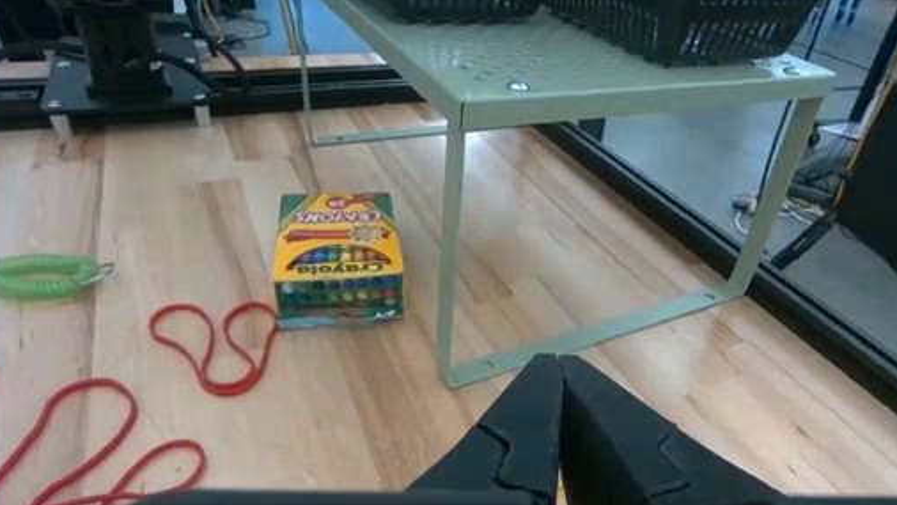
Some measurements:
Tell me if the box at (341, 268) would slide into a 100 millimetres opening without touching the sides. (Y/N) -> Y
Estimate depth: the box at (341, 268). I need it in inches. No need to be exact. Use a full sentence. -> In this image, the depth of the box at (341, 268) is roughly 13 inches.
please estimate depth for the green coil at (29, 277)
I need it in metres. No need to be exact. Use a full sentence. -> The estimated depth of the green coil at (29, 277) from the camera is 0.33 metres.
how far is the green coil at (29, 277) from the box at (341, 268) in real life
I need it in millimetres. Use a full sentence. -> The vector from the box at (341, 268) to the green coil at (29, 277) has a length of 182 millimetres.
